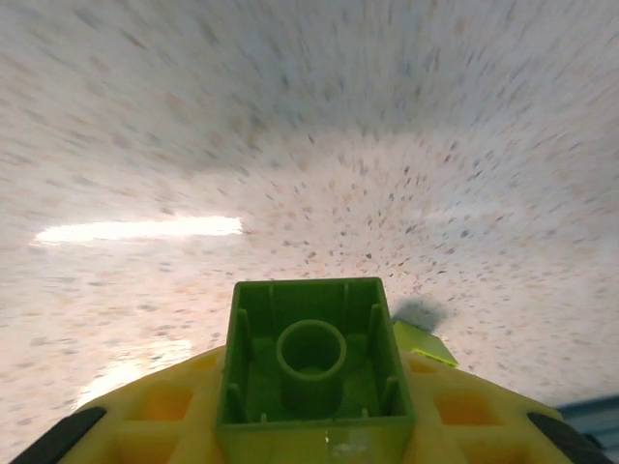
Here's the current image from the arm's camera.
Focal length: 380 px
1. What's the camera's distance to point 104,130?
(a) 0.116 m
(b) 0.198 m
(a)
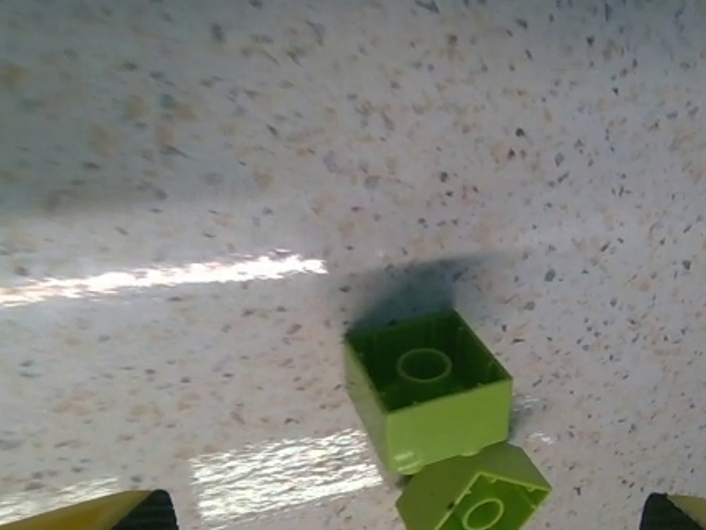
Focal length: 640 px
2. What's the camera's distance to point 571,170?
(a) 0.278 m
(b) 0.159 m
(b)
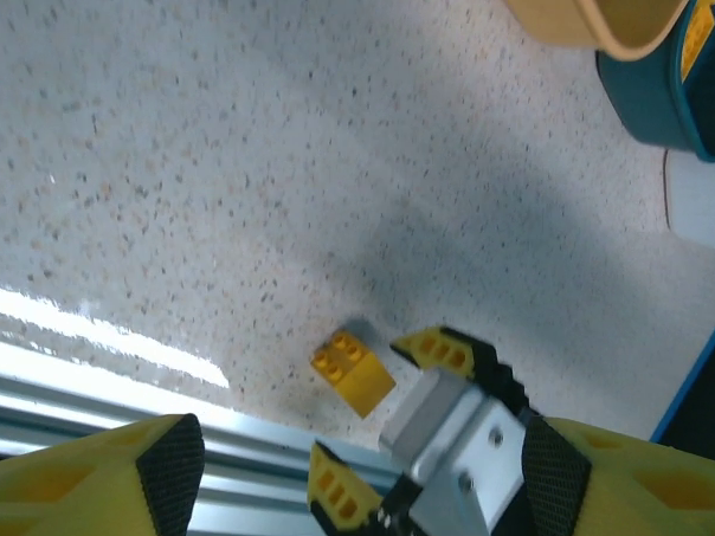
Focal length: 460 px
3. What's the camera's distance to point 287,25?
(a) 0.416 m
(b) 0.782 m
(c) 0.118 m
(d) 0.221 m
(d)
